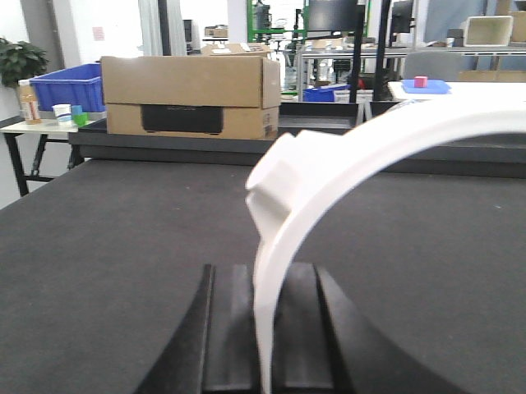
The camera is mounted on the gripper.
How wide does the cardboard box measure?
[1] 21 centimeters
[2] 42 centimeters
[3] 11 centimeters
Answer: [1] 21 centimeters
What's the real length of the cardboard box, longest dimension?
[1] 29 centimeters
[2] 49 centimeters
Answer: [2] 49 centimeters
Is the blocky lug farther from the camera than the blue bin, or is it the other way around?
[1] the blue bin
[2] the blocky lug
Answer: [1] the blue bin
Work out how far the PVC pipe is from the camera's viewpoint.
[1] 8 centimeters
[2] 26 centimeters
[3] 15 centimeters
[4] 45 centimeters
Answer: [1] 8 centimeters
